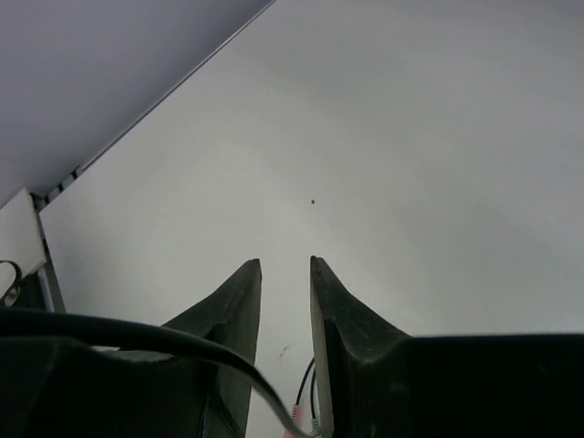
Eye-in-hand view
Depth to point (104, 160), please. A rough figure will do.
I'd say 59 centimetres.
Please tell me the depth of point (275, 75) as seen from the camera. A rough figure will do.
That's 51 centimetres.
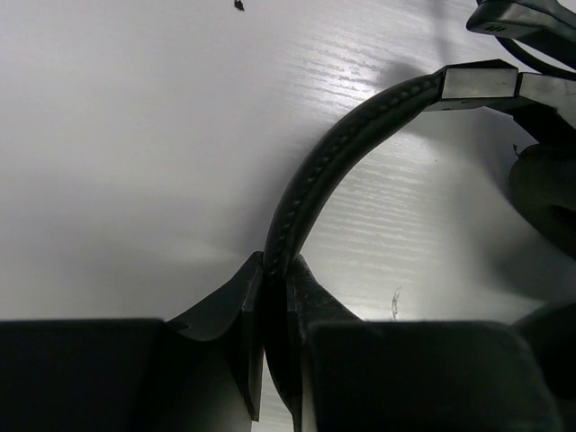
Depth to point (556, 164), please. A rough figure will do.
I'd say 13 centimetres.
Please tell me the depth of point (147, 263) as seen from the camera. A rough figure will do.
That's 15 centimetres.
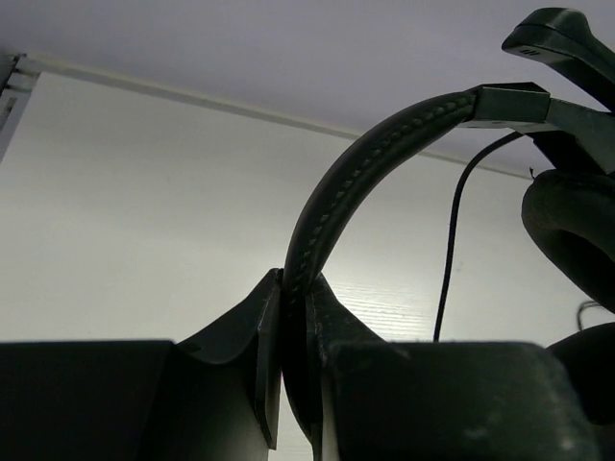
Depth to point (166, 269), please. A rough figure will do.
I'd say 47 centimetres.
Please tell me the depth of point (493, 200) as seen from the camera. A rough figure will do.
That's 64 centimetres.
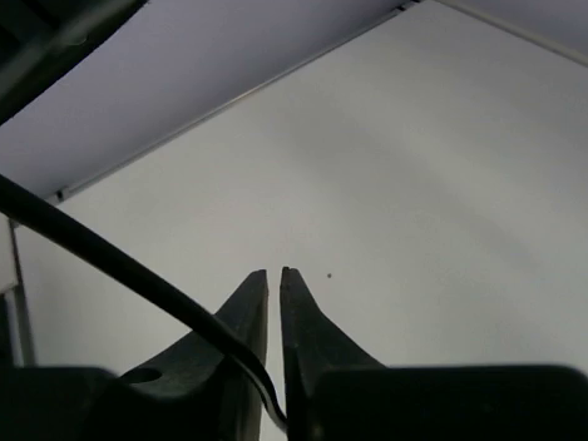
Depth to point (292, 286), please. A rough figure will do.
I'd say 13 centimetres.
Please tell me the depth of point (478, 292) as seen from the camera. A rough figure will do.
That's 43 centimetres.
